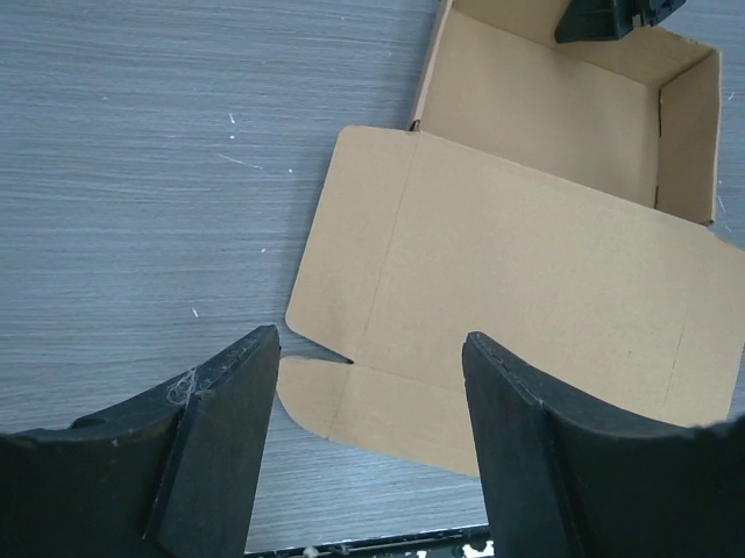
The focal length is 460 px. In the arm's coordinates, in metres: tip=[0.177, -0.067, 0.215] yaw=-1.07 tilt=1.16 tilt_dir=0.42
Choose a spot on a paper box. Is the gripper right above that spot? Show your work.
Paper box: pixel (539, 208)
Spot straight below the gripper: (318, 374)
Gap right in the image ≈ 0.160 m
Gap up in the image ≈ 0.124 m
Image right, in the arm's axes = (cos(yaw), sin(yaw)) = (cos(-1.07), sin(-1.07)) = (0.480, -0.877)
Image up, in the arm's axes = (-sin(yaw), cos(yaw)) = (0.877, 0.480)
Move = gap right · image right + gap up · image up = 0.160 · (0.480, -0.877) + 0.124 · (0.877, 0.480) = (0.186, -0.081) m
Goal = tip + move = (0.177, -0.067) + (0.186, -0.081) = (0.363, -0.148) m
Distance to move = √(0.186² + (-0.081)²) = 0.203 m
Lined up (within 0.02 m)? 0.203 ≥ 0.02, so no
